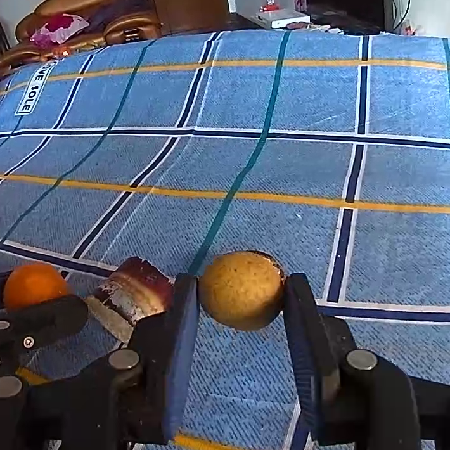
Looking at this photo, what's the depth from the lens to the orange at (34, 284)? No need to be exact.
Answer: The camera is separated from the orange at (34, 284) by 156 millimeters.
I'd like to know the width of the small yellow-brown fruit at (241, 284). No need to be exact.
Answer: The small yellow-brown fruit at (241, 284) is roughly 25 millimeters across.
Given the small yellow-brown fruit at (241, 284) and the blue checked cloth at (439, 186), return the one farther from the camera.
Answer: Looking at the small yellow-brown fruit at (241, 284) and the blue checked cloth at (439, 186), the one further back is the blue checked cloth.
